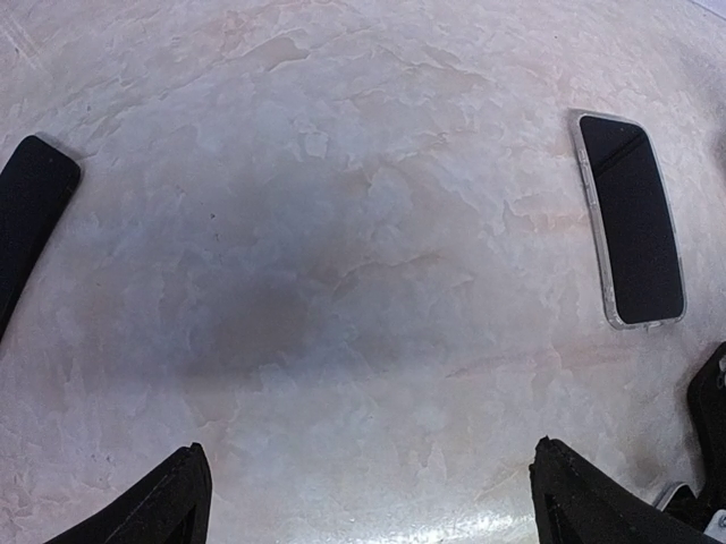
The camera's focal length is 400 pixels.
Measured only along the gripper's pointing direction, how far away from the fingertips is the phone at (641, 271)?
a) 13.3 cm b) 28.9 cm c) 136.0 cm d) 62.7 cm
a
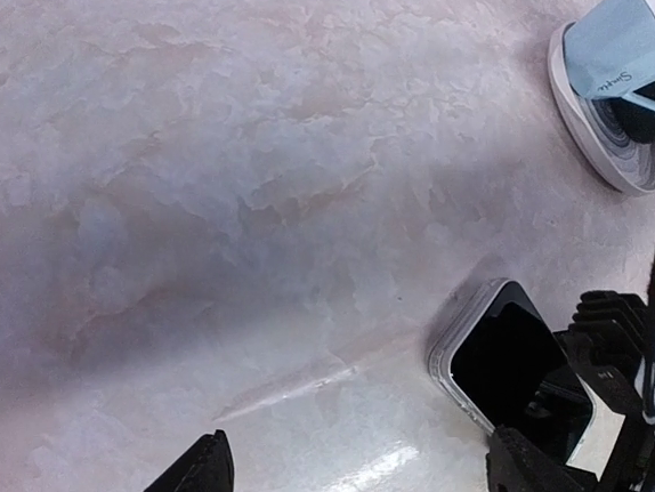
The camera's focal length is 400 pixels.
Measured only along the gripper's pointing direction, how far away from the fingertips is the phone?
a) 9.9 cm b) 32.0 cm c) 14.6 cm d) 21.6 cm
a
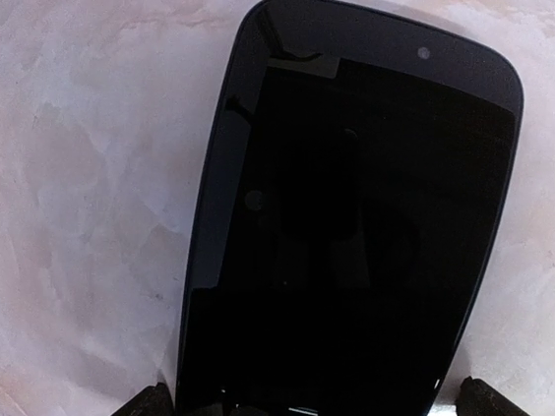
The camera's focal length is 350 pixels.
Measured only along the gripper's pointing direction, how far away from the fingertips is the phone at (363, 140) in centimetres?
2.1 cm
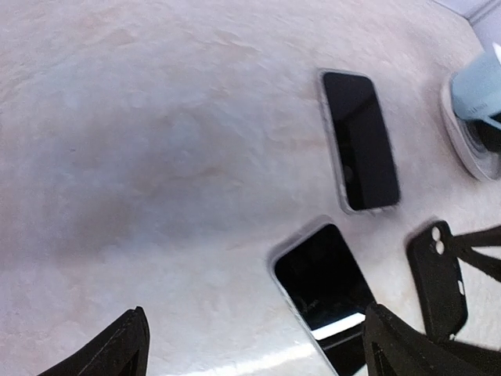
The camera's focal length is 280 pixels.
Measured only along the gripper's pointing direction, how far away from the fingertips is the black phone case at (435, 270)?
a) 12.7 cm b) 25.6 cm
a
